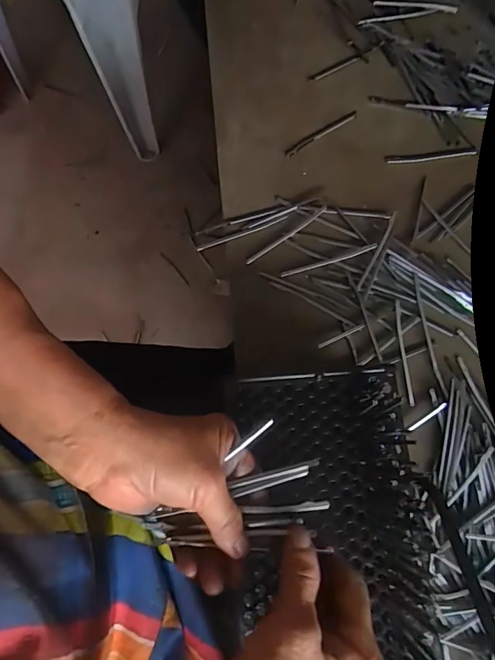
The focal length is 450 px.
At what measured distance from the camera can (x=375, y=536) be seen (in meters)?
0.337

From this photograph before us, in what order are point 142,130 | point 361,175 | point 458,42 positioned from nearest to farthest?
point 361,175 → point 458,42 → point 142,130

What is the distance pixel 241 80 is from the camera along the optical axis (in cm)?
54.3

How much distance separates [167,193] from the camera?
105.7cm

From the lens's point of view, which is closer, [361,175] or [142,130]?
[361,175]

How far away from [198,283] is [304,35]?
568 millimetres

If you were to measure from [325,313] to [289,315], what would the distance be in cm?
3.7

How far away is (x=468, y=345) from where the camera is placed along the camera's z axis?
0.468 meters

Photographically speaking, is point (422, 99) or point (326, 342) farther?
point (422, 99)

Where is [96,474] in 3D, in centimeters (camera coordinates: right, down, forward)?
(-8.7, 8.3, 26.0)

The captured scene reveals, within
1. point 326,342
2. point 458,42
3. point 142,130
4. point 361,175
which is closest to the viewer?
point 326,342

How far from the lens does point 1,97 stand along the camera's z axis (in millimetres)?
1100

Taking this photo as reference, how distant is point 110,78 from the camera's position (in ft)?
2.898

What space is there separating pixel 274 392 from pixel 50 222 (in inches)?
35.53

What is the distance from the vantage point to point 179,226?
1043 mm

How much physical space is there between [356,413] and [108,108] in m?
1.088

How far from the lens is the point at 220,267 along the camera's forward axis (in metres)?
1.019

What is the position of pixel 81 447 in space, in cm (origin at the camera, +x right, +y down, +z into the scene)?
(-9.4, 6.7, 25.7)

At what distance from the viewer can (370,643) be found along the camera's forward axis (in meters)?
0.257

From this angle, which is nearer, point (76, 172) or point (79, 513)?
point (79, 513)

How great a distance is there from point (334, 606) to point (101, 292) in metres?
0.896

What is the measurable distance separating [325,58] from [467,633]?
629 millimetres

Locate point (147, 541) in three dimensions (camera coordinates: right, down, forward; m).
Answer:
(-0.081, 0.172, 0.367)
